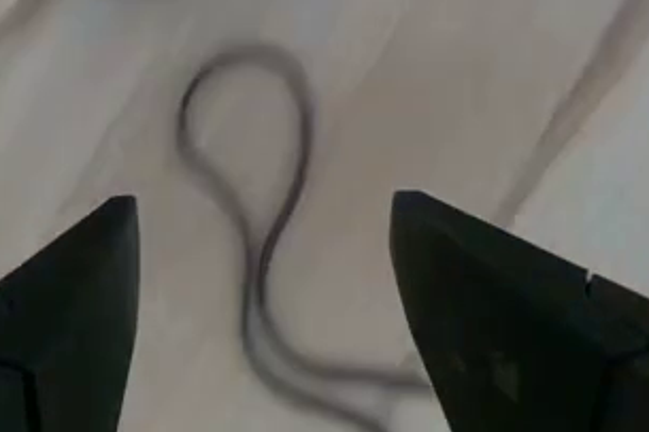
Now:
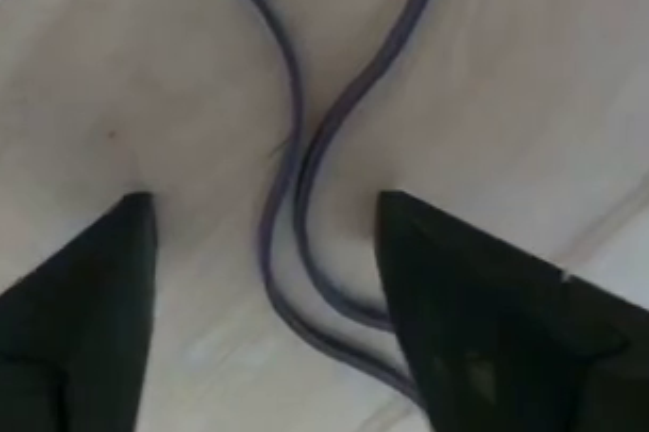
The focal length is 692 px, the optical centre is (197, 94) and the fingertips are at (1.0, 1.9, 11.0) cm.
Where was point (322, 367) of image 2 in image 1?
[291, 420]
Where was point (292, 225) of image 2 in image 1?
[260, 316]
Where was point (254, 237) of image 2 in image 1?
[239, 327]
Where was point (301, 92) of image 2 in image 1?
[247, 229]
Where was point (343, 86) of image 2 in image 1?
[271, 223]
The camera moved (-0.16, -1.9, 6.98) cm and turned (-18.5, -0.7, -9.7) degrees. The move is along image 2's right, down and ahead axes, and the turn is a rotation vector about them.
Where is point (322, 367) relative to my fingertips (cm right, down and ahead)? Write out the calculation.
Match in image 1: (291, 420)
Lens distortion: small
Without the rotation = (291, 420) rotated by (18.5, 0.7, 9.7) degrees = (257, 187)
Shift in y = 187 - 367 = -180 px
Pixels from centre = 187 - 94 = 93 px
Depth = (focal length * move down - pixels from centre * move ahead) / shift = (692 * (-1.9) - 93 * 6.98) / (-180) = (-1314.8 - 649.14) / (-180) = -1963.94 / (-180) = 10.9 cm
Right of the camera = (x - centre x) * depth / focal length = (322 - 197) * 10.9 / 692 = 2.0 cm
Down from the camera = (y - centre y) * depth / focal length = (367 - 94) * 10.9 / 692 = 4.3 cm
From the fingertips = (right, down, depth) - fingertips = (2.0, 4.3, 10.9) - (1.0, 1.9, 11.0) = (1.0, 2.4, -0.1) cm
Between the fingers? no
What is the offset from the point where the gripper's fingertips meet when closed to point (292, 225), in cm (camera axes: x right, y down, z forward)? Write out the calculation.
Match in image 1: (260, 316)
Lens distortion: small
Without the rotation = (260, 316) rotated by (18.5, 0.7, 9.7) degrees = (247, 94)
Shift in y = 94 - 225 = -131 px
Pixels from centre = 94 - 94 = 0 px
Depth = (focal length * move down - pixels from centre * move ahead) / shift = (692 * (-1.9) - 0 * 6.98) / (-131) = (-1314.8 - 0) / (-131) = -1314.8 / (-131) = 10.0 cm
Right of the camera = (x - centre x) * depth / focal length = (292 - 197) * 10.0 / 692 = 1.4 cm
Down from the camera = (y - centre y) * depth / focal length = (225 - 94) * 10.0 / 692 = 1.9 cm
From the fingertips = (right, down, depth) - fingertips = (1.4, 1.9, 10.0) - (1.0, 1.9, 11.0) = (0.4, 0.0, -1.0) cm
Between the fingers? yes
